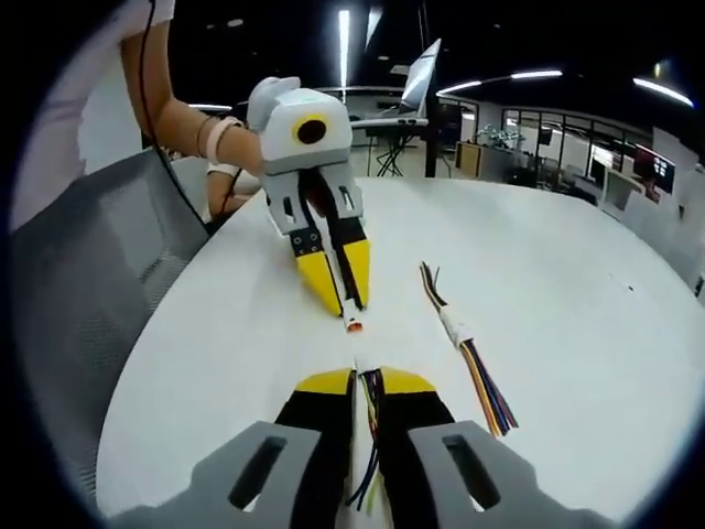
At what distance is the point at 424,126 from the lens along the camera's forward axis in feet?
1.56

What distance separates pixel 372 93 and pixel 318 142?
5.89m

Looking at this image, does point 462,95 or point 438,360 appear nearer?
point 438,360

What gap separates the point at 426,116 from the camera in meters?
0.50

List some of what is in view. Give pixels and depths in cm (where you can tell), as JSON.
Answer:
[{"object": "white connector", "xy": [463, 342], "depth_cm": 13.8}, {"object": "white table", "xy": [552, 274], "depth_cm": 20.1}, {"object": "grey chair", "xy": [99, 287]}]

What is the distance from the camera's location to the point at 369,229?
0.29 m

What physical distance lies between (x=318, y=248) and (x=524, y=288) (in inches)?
7.72

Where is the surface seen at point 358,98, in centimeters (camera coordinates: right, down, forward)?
(-3.7, -400.3, 454.3)

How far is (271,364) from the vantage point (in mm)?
130

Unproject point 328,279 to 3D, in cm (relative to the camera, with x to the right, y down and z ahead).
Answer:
(-2.2, 1.0, 16.2)

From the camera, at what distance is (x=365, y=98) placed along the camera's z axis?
4.53 metres

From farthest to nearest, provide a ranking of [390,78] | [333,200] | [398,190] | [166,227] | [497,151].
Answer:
[390,78] > [497,151] > [398,190] > [166,227] > [333,200]

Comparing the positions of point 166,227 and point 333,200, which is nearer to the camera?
point 333,200

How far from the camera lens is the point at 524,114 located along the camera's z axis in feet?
11.15

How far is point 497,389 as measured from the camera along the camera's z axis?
10.7cm

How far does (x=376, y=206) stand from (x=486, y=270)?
0.695 feet

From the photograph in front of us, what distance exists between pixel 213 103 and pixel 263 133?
6211mm

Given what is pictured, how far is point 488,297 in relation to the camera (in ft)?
0.59
